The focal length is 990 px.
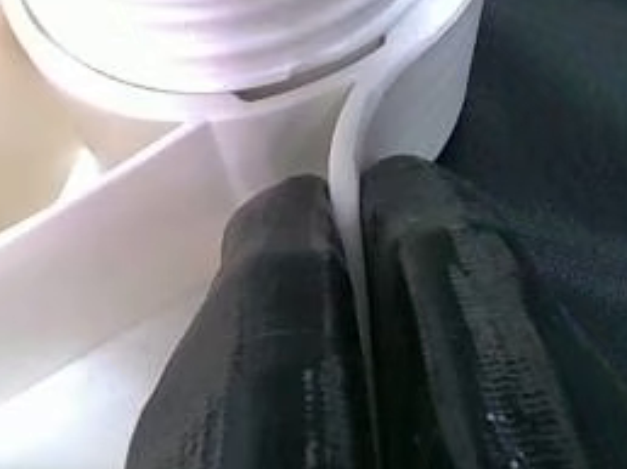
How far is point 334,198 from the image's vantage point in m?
0.087

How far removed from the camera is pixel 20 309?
11.7 cm

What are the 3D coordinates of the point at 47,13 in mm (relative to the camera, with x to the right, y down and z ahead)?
(-27, -23, 99)

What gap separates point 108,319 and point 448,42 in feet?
0.189

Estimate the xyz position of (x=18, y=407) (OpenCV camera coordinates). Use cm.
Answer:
(-4.1, 2.4, 13.9)

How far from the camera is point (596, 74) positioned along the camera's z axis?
5.32 inches

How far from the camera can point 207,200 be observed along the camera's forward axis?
0.107 meters

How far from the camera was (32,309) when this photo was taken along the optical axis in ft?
0.387

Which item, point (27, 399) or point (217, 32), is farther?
point (27, 399)

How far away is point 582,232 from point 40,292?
6.7cm

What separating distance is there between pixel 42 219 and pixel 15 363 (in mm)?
33

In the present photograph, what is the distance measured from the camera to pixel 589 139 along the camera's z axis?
131 mm

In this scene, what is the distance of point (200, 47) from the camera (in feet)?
0.298

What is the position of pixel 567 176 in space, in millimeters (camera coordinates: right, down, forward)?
(33, -8, 130)

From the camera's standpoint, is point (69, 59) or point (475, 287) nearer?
point (475, 287)

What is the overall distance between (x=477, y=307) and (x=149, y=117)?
47 mm

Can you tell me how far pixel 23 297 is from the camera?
0.115 meters

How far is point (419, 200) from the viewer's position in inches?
3.18

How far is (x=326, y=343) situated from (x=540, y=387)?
0.014m
